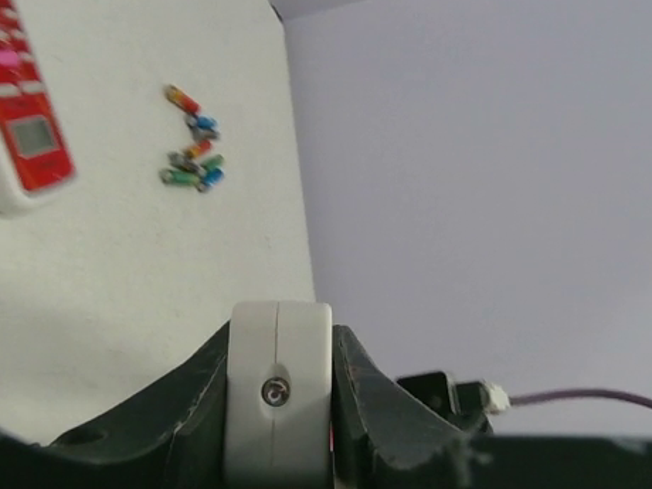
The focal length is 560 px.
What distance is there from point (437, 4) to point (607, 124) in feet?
1.012

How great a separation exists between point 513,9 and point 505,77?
0.107 m

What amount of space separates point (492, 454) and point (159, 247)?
0.371 meters

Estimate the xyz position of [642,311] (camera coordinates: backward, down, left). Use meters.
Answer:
(-0.723, 0.086, -0.408)

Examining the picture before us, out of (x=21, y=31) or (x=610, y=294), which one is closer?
(x=21, y=31)

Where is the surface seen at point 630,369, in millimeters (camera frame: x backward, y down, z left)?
(-714, 160, -390)

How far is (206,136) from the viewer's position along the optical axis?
18.97 inches

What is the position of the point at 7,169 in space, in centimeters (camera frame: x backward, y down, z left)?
(-23.5, -3.2, 13.7)

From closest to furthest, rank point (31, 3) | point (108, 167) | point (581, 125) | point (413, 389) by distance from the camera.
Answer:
point (31, 3)
point (108, 167)
point (413, 389)
point (581, 125)

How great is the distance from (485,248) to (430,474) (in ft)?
2.534

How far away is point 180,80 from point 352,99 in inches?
17.53

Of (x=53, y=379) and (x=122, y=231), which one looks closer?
(x=53, y=379)

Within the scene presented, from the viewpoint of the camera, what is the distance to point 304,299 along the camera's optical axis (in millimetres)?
731

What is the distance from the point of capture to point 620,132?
2.522 ft

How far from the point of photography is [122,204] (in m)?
0.346

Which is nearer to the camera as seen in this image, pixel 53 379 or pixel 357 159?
pixel 53 379

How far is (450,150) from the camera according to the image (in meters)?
0.819

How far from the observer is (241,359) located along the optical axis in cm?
10.6

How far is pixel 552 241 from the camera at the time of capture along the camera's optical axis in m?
0.762

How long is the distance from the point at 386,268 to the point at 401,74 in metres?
0.299

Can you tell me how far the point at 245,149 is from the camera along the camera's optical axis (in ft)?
1.967

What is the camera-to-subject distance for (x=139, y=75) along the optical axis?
39.7 centimetres

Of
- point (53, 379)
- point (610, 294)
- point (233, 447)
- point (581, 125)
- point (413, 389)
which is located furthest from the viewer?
point (581, 125)
